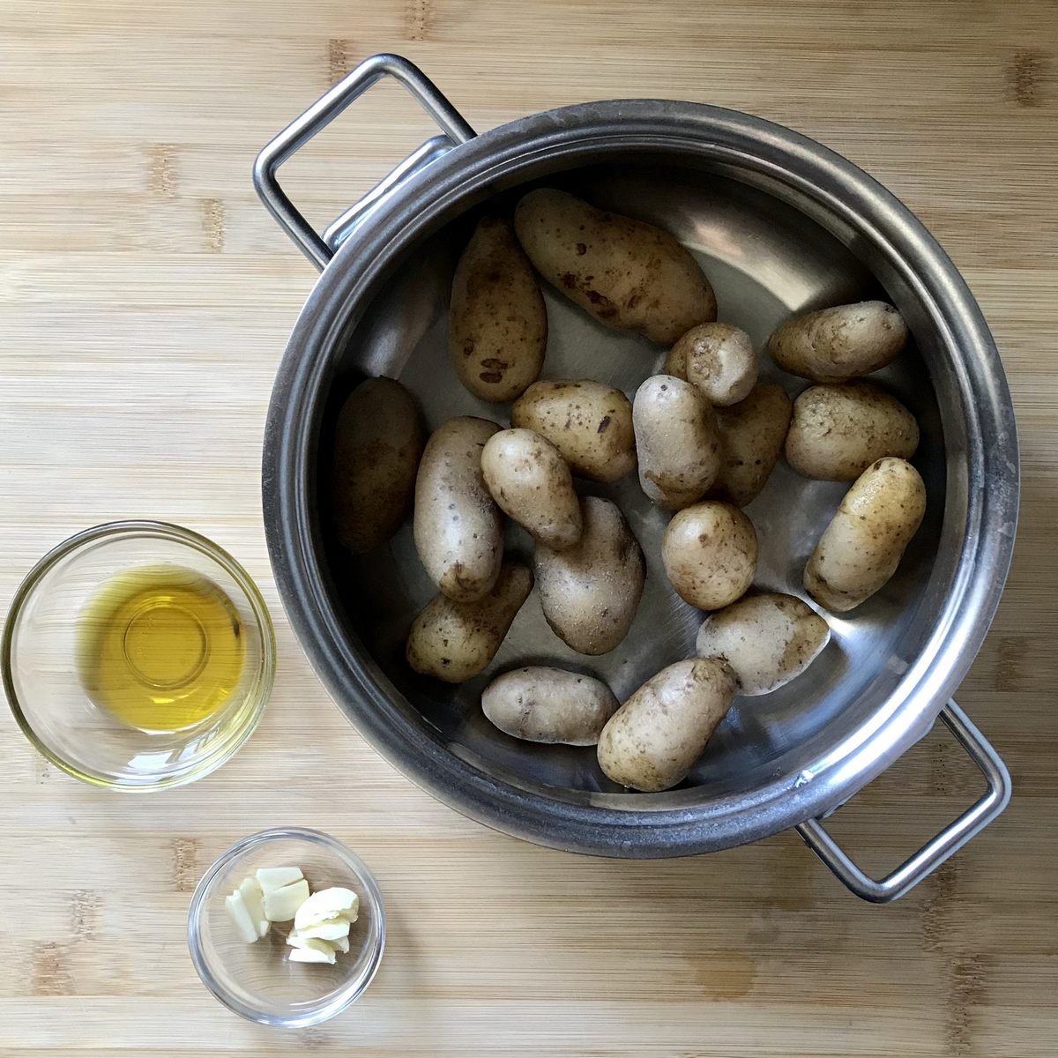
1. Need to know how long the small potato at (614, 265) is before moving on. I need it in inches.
Approx. 3.2 in
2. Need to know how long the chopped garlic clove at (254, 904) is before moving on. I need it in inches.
Approx. 0.9 in
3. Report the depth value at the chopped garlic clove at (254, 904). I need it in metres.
Approx. 0.617 m
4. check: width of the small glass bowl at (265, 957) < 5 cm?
No
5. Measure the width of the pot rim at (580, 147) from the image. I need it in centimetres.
Approx. 25.1 cm
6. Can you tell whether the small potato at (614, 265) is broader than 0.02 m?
Yes
